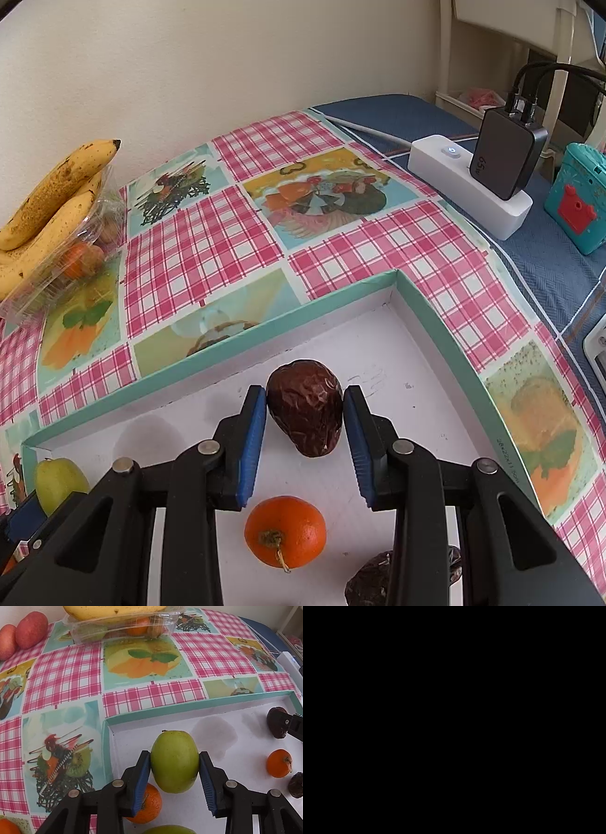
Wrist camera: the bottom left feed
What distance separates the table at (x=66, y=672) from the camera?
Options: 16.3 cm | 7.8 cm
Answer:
16.3 cm
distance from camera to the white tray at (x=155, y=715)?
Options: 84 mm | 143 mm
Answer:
143 mm
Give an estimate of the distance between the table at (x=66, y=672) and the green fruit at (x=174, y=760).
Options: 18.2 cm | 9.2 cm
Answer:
18.2 cm
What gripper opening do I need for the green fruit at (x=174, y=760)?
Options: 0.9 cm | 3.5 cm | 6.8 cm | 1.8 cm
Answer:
3.5 cm
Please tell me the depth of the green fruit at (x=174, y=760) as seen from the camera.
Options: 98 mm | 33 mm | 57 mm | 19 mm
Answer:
98 mm
